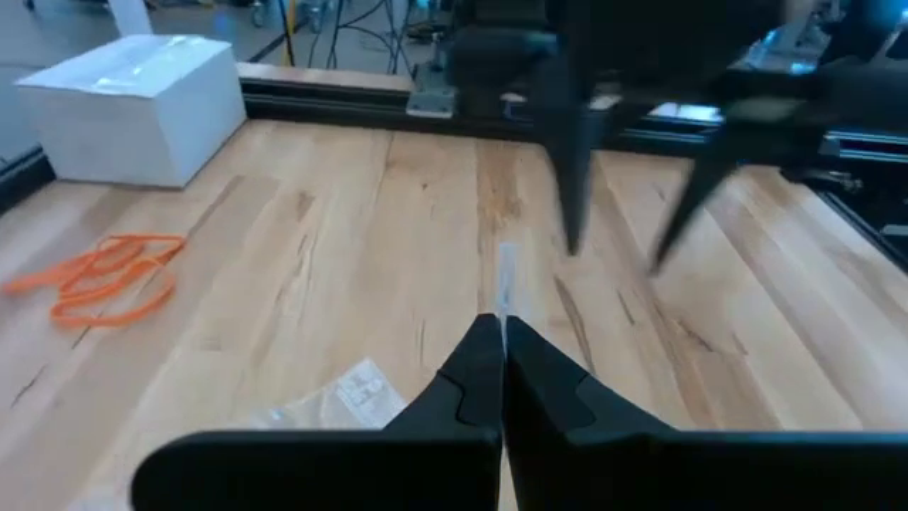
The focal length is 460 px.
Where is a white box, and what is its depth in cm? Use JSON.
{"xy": [135, 91], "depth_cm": 34.0}
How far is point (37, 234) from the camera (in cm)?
32.7
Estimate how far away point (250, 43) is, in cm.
292.2
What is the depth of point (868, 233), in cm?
42.8
